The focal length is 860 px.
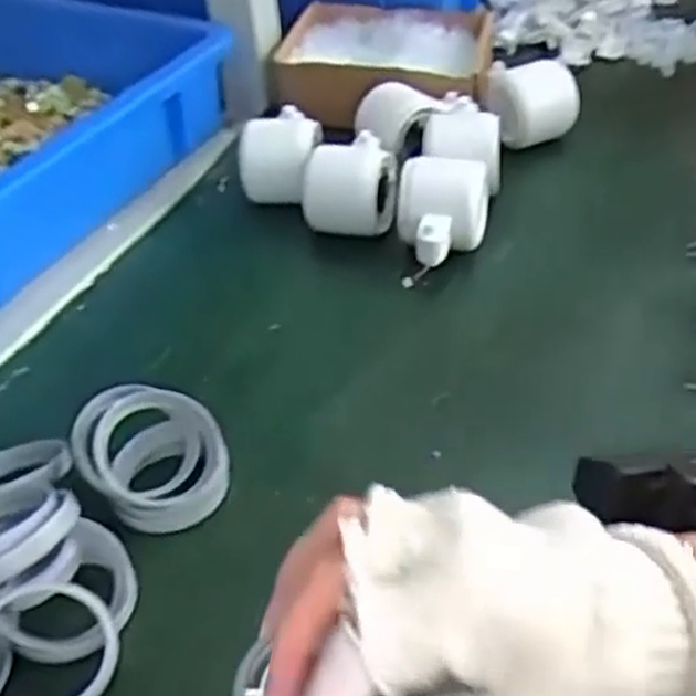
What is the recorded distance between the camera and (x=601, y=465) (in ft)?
1.074

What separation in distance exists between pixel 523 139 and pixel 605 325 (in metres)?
0.235

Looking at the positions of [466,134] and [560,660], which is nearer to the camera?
[560,660]

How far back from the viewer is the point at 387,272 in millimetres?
592

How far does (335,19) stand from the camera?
0.832m

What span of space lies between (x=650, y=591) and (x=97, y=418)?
28.7 centimetres

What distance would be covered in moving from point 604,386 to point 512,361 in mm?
56

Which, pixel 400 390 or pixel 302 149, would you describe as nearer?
pixel 400 390

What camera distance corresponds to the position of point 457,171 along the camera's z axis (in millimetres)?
577

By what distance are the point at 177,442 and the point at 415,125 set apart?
321mm

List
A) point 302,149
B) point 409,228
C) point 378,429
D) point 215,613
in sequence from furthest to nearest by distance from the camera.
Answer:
point 302,149, point 409,228, point 378,429, point 215,613

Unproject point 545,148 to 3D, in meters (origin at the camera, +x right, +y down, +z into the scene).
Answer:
(0.158, -0.158, 0.692)

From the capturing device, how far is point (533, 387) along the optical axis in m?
0.496

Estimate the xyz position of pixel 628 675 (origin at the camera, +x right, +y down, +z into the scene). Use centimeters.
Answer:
(8.4, 9.8, 24.4)

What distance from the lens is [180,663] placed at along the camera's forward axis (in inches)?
14.73

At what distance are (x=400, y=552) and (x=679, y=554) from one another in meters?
0.097

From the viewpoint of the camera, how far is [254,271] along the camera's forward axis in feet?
1.969

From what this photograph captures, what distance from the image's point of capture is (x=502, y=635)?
0.770 ft

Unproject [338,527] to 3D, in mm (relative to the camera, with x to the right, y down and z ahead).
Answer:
(-3, 60, 282)

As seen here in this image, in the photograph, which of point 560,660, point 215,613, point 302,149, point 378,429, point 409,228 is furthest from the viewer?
point 302,149

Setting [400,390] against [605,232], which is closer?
[400,390]

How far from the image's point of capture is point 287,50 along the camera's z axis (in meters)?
0.758

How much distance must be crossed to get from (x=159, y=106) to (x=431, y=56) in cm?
27.0
